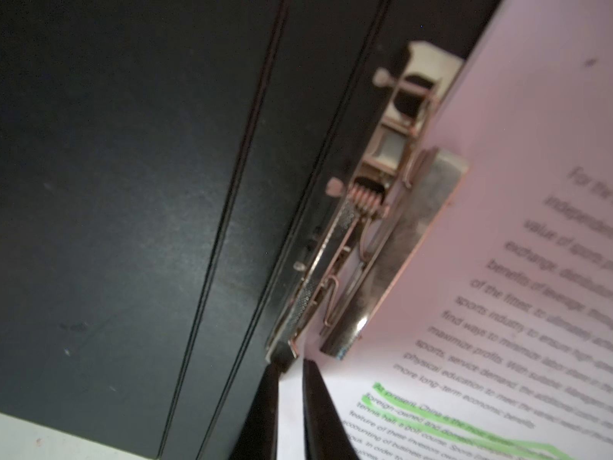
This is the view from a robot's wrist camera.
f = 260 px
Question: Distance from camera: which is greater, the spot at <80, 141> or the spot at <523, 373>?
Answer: the spot at <523, 373>

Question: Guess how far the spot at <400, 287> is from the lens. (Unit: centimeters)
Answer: about 8 centimeters

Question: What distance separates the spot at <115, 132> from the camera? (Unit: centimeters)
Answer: about 7 centimeters

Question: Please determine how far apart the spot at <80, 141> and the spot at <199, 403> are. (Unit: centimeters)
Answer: about 11 centimeters

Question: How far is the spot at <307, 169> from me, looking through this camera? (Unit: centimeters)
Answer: about 7 centimeters

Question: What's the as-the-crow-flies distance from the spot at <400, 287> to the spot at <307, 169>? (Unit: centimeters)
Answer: about 5 centimeters

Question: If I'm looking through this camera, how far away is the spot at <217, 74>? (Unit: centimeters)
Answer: about 6 centimeters

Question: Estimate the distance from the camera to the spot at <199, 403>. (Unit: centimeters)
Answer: about 12 centimeters

